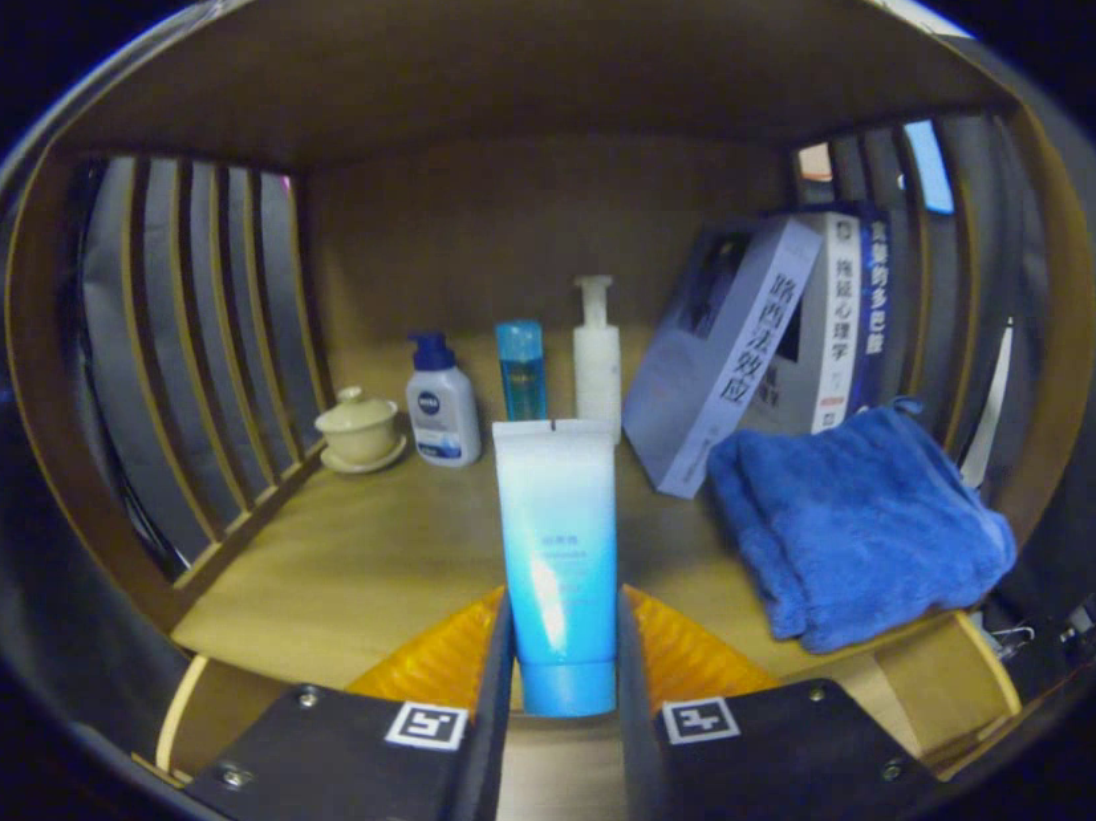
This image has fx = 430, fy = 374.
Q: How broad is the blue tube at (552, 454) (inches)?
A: 1.3 inches
